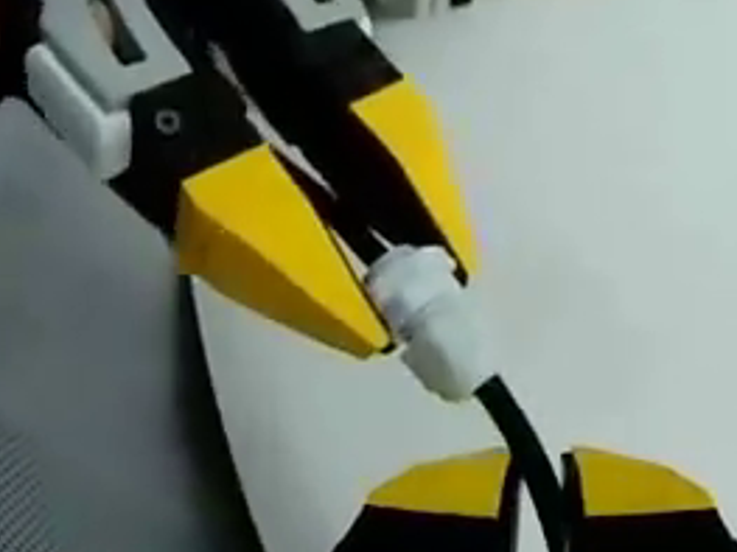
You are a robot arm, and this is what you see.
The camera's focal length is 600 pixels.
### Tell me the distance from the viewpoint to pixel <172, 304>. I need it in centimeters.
~38.3 cm

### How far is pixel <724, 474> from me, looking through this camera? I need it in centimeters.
~23.7 cm

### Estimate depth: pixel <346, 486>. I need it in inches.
~10.9 in

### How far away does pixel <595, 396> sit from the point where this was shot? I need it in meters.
~0.284 m

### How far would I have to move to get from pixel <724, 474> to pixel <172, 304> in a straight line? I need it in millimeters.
~337 mm

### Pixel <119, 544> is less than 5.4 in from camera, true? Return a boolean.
False

